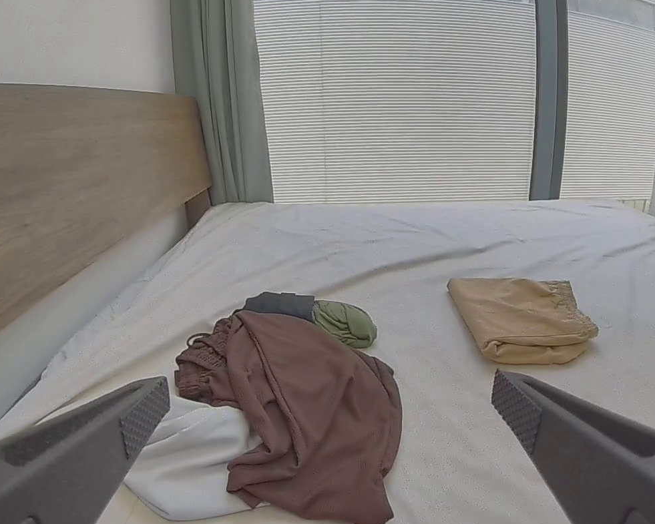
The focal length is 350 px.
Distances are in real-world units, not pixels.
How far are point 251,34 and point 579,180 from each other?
1706 millimetres

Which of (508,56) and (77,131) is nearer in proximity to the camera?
(77,131)

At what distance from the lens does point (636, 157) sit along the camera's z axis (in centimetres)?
140.5

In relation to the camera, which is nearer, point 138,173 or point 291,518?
point 291,518

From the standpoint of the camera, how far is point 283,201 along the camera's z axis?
1.605m

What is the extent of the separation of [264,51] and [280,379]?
143.0 cm

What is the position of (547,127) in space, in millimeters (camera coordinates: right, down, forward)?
(1068, -617, 1406)

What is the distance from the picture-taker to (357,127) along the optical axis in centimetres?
148.1

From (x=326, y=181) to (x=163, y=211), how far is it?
30.84 inches

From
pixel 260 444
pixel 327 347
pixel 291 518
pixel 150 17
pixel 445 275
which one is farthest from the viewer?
pixel 150 17

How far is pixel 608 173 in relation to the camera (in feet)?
4.768

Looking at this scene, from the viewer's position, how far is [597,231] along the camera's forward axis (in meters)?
1.054

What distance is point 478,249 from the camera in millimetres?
966

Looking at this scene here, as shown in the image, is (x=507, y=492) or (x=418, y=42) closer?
(x=507, y=492)

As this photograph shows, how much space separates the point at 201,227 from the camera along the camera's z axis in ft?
3.847

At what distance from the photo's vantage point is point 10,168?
0.448m

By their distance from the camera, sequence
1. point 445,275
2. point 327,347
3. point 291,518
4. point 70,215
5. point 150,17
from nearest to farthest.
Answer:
point 291,518 < point 327,347 < point 70,215 < point 445,275 < point 150,17

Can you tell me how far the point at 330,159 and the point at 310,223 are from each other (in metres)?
0.452

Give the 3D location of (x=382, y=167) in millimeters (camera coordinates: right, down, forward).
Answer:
(257, -437, 1551)

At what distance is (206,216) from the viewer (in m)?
1.290

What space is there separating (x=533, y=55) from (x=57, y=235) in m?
1.964

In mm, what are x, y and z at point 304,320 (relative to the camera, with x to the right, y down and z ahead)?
(-40, 102, 601)

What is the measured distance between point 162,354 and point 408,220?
94.5 cm
